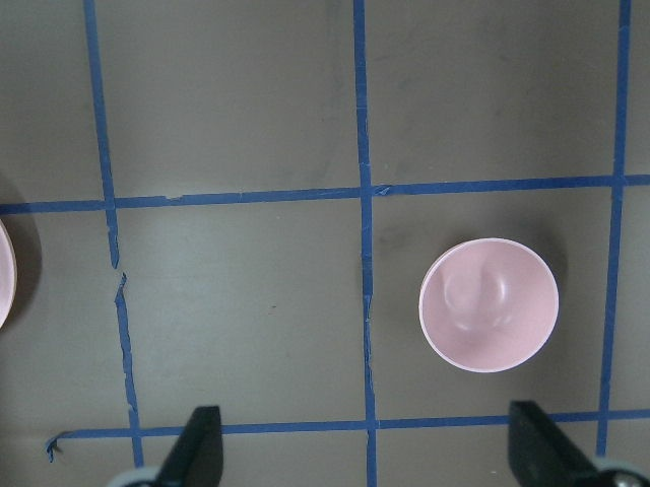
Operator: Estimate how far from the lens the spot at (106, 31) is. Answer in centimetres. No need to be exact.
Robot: ~42 centimetres
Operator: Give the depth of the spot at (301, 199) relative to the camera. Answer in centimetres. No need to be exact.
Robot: ~44 centimetres
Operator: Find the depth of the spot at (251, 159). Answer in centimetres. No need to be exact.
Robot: ~44 centimetres
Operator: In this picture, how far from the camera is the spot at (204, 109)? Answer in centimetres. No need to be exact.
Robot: ~43 centimetres
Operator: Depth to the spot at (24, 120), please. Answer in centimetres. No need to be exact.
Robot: ~44 centimetres
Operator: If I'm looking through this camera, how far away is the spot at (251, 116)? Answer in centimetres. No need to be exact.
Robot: ~43 centimetres
